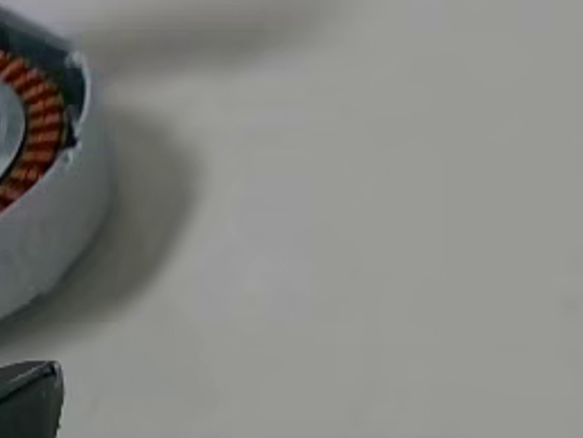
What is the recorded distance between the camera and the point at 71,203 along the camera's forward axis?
190 millimetres

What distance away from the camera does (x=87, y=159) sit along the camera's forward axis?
194 mm

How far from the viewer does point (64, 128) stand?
0.204 metres

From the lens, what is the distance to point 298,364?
181 millimetres

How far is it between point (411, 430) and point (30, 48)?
0.133 m

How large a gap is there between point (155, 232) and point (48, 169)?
0.031 m

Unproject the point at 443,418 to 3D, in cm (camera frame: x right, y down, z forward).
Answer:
(2.9, 3.8, 17.0)

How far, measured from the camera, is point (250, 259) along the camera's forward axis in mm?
203

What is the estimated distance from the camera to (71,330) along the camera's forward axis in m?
0.193

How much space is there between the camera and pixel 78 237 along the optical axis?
0.195 m

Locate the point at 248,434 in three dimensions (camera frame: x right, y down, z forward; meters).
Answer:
(-0.008, 0.042, 0.171)

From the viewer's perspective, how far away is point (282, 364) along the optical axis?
182mm

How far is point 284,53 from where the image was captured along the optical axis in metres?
0.252

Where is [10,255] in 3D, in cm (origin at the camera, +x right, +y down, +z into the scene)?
(-5.8, 0.7, 18.2)
